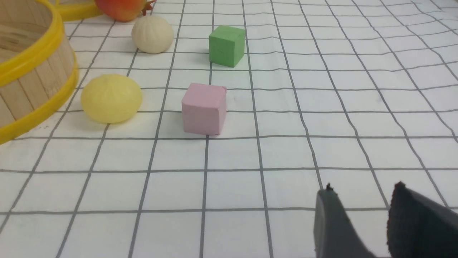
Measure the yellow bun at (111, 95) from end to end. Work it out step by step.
Actual size ≈ 4.7 cm
Endpoints: (111, 73), (111, 123)
Size in the image = 123 - 73 = 50 px
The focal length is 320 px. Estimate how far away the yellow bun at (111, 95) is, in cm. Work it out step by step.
Depth = focal length × actual size / size in the image = 320 × 4.7 / 50 = 30.1 cm
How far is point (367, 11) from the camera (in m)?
0.518
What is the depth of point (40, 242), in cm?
22.6
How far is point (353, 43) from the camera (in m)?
0.441
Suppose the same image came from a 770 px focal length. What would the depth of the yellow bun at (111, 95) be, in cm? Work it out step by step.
Depth = focal length × actual size / size in the image = 770 × 4.7 / 50 = 72.4 cm
